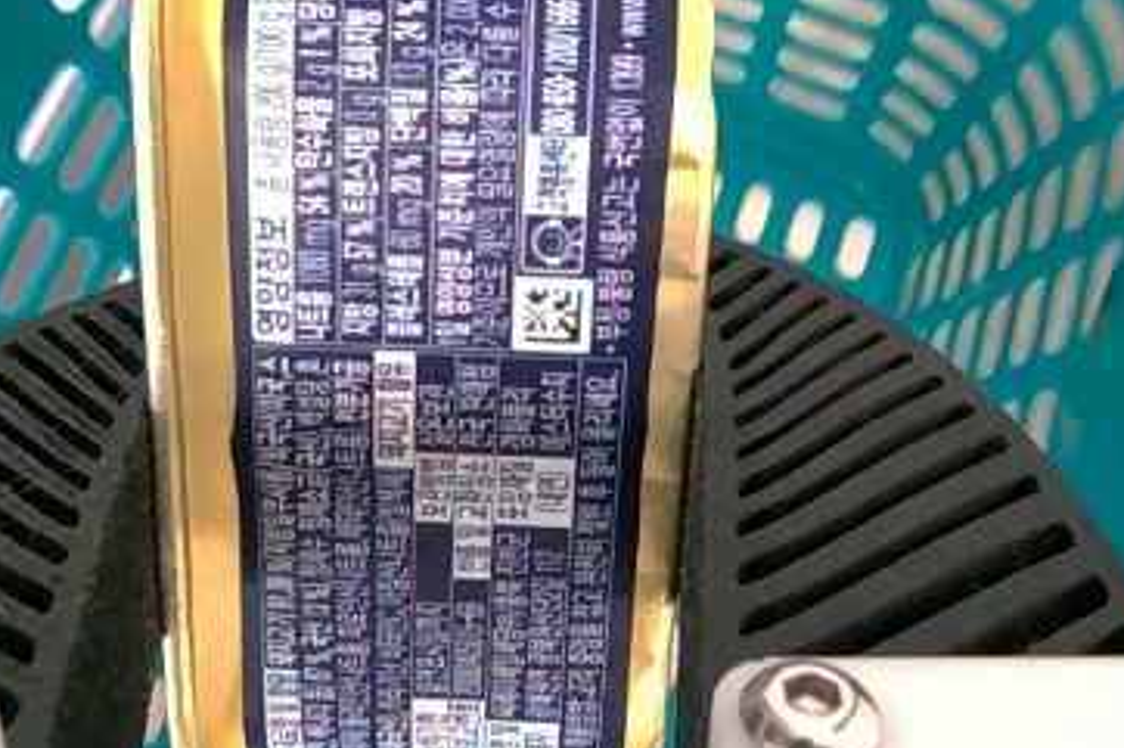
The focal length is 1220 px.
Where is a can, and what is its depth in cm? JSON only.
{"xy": [423, 113], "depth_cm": 10.3}
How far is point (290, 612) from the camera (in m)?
0.113
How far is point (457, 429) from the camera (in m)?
0.109
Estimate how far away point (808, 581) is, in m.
0.084
